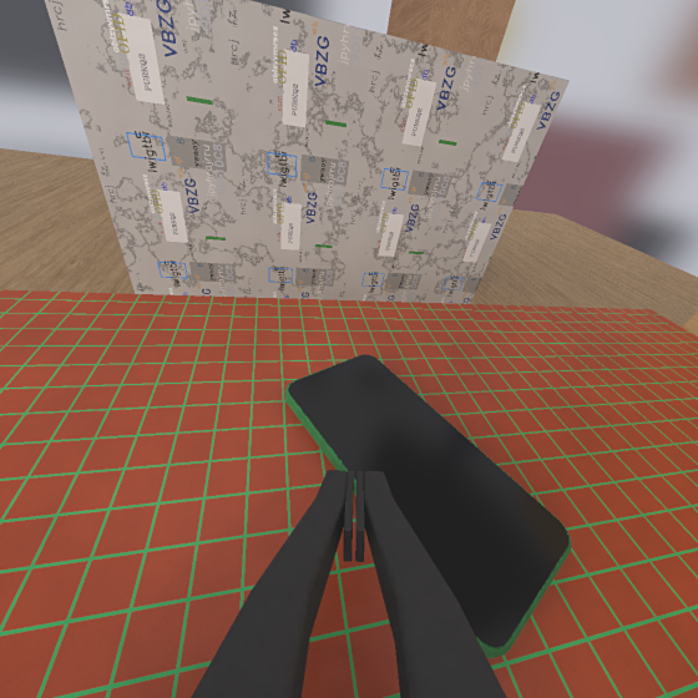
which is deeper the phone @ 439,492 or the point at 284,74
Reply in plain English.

The point at 284,74 is further.

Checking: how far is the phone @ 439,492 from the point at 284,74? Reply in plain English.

Roughly 56.0 cm.

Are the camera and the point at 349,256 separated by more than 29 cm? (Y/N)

Y.

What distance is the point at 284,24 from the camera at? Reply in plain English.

Maybe 41.2 cm.

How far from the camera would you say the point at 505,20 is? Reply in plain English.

Looks like 92.2 cm.

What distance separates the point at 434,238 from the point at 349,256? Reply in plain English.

18.0 cm

